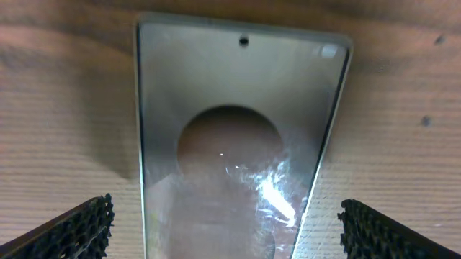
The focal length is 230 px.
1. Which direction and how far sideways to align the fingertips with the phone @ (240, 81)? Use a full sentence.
With respect to the gripper tips, the lateral displacement of the phone @ (240, 81) is 5 millimeters to the right.
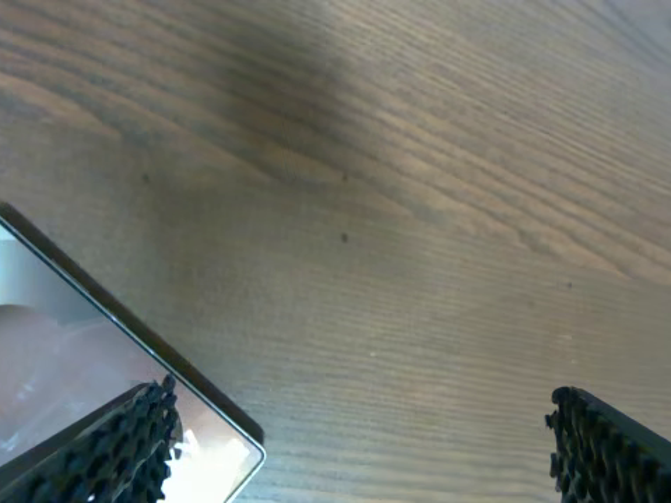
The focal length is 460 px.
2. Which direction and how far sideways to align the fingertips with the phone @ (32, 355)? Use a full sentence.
With respect to the gripper tips, the lateral displacement of the phone @ (32, 355) is 142 millimeters to the left.
